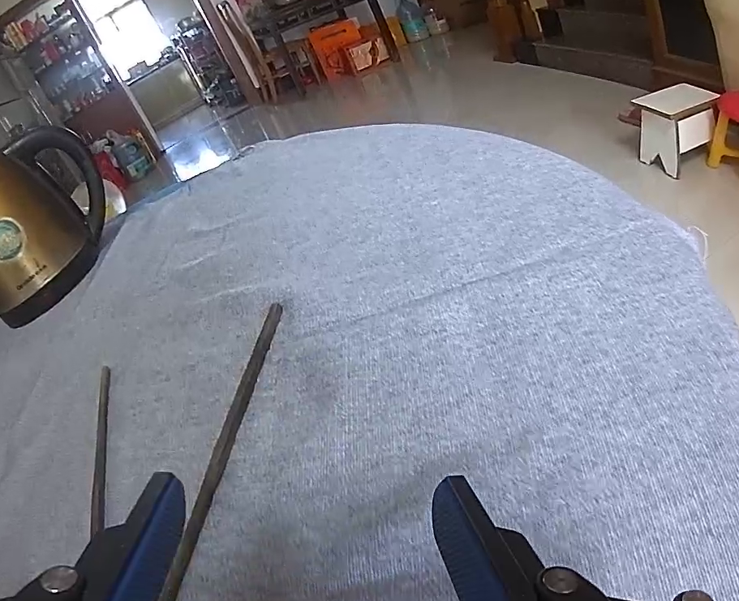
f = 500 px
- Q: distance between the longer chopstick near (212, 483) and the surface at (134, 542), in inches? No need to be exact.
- approximately 6 inches
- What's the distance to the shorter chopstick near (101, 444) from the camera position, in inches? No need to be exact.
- approximately 10 inches
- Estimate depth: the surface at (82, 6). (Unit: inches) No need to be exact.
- approximately 134 inches
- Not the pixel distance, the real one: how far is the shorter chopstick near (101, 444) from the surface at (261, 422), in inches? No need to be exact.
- approximately 5 inches
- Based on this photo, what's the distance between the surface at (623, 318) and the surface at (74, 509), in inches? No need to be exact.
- approximately 12 inches
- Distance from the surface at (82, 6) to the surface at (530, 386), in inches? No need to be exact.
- approximately 195 inches
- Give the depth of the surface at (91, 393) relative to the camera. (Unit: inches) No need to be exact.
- approximately 12 inches
